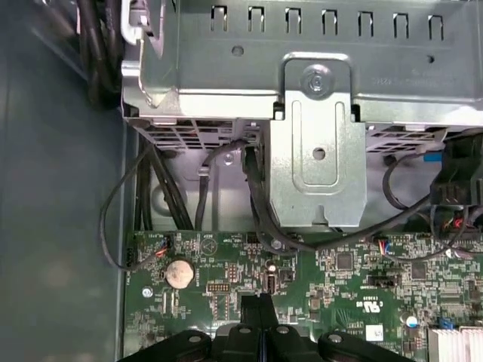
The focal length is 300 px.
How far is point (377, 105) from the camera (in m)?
0.152
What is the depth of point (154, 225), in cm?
23.9
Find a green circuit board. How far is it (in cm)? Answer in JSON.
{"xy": [349, 289], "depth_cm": 22.4}
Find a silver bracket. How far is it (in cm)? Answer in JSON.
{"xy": [318, 186], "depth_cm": 14.6}
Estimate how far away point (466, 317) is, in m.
0.226
